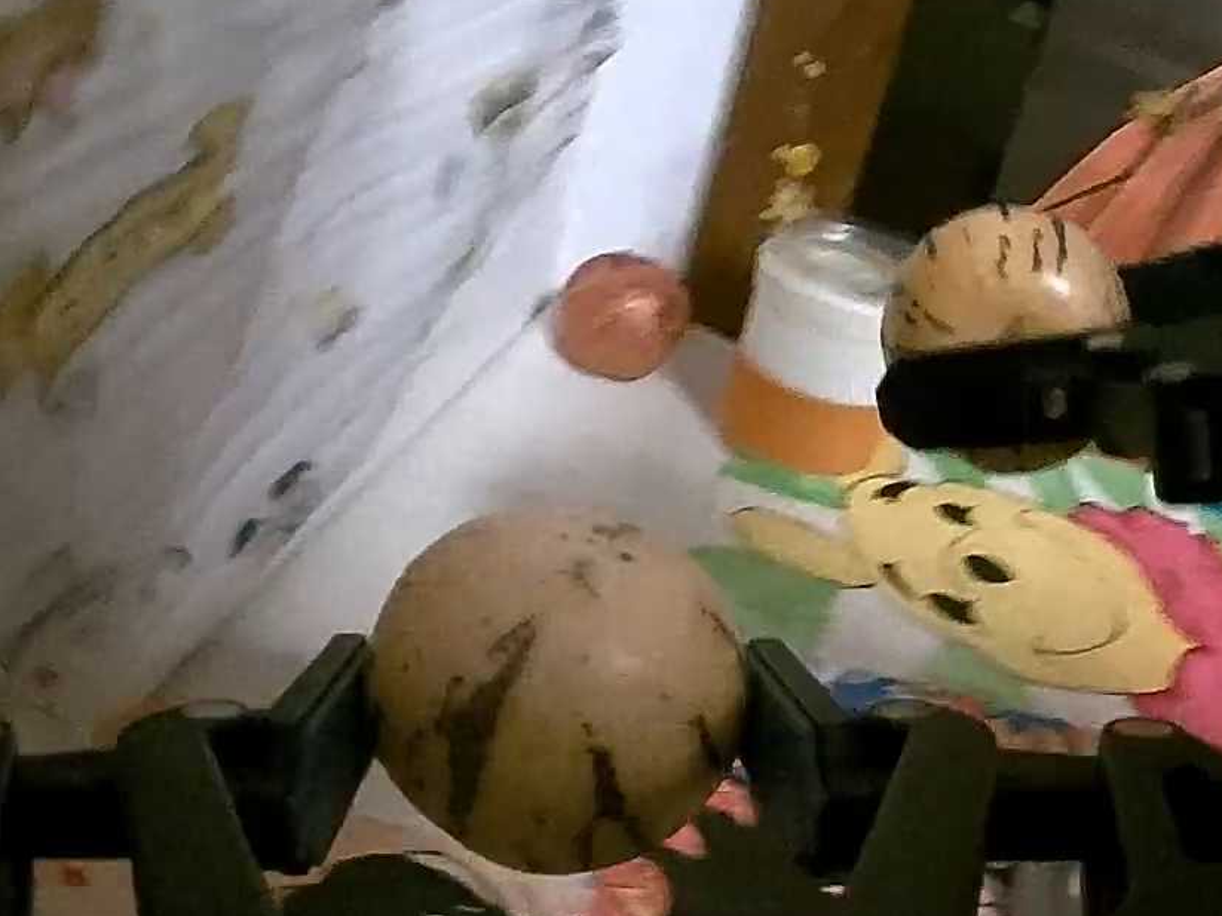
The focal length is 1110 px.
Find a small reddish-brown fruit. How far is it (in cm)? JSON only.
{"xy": [621, 316], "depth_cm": 52.7}
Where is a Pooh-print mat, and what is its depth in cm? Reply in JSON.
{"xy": [1063, 582], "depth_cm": 46.4}
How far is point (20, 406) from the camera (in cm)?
16.0
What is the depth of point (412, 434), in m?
0.446
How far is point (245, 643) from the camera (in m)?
0.322
